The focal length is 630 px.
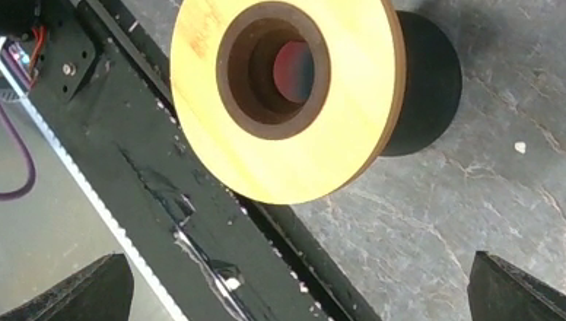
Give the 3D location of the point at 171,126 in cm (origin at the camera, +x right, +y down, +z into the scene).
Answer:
(-9.0, -2.7, 51.6)

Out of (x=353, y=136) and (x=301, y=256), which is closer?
(x=353, y=136)

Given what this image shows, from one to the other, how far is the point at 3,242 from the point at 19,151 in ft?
0.373

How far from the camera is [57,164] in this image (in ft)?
1.961

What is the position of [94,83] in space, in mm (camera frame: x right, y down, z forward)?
(-163, -66, 555)

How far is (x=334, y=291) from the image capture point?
1.528 ft

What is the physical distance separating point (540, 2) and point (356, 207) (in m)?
0.173

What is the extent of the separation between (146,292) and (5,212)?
20.5cm

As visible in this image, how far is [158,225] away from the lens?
532mm

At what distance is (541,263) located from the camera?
0.366 m

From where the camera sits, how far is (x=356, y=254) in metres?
0.434

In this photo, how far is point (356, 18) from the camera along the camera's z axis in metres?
0.257

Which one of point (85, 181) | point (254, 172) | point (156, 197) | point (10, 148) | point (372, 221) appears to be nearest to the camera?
point (254, 172)

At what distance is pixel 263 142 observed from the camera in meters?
0.290

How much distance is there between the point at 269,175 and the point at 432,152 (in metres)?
0.147

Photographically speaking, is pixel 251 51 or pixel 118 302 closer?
pixel 118 302

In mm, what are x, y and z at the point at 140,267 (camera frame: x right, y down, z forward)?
(-124, 94, 551)

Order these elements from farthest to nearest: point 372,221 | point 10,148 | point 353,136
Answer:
point 10,148 > point 372,221 > point 353,136

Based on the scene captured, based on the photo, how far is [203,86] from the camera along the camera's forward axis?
30.6 centimetres

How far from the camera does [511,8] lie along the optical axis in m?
0.362

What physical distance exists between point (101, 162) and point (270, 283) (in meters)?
0.194

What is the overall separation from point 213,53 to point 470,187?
184 millimetres

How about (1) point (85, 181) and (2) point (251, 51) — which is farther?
(1) point (85, 181)
